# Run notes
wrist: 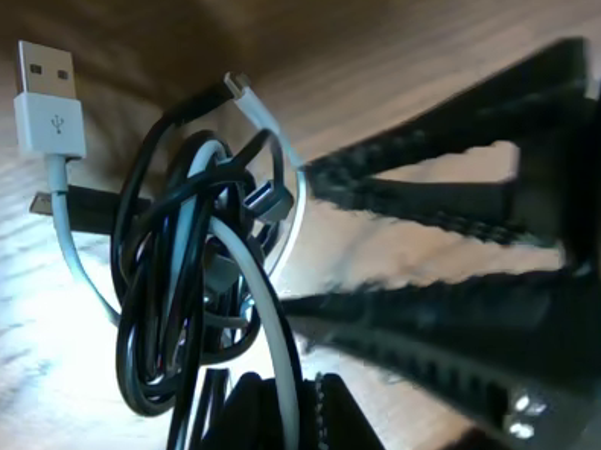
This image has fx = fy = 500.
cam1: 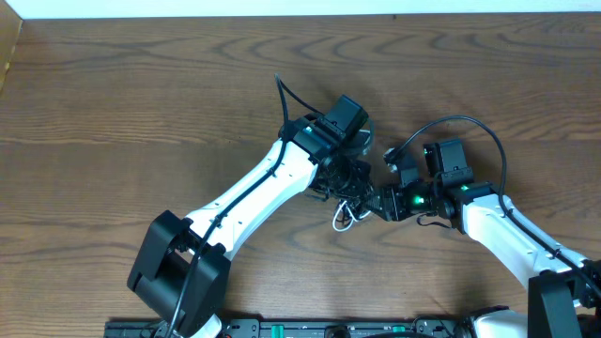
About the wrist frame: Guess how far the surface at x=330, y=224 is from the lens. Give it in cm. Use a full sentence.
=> The surface at x=330, y=224 has a depth from the camera of 22.0 centimetres.
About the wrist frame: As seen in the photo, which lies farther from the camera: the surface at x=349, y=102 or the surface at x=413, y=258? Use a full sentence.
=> Of the surface at x=349, y=102 and the surface at x=413, y=258, the more remote from the camera is the surface at x=413, y=258.
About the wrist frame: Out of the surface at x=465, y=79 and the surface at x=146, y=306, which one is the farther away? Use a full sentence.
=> Given the surface at x=465, y=79 and the surface at x=146, y=306, the farther one from the lens is the surface at x=465, y=79.
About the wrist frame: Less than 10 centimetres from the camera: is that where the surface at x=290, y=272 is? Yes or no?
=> No
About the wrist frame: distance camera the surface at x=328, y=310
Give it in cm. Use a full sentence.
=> Relative to the camera, the surface at x=328, y=310 sits at a depth of 12.4 centimetres.
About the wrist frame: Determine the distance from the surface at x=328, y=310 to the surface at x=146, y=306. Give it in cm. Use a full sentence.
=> The direct distance between the surface at x=328, y=310 and the surface at x=146, y=306 works out to 4.4 centimetres.
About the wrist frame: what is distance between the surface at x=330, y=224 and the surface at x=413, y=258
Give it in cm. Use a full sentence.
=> The Euclidean distance from the surface at x=330, y=224 to the surface at x=413, y=258 measures 5.4 centimetres.
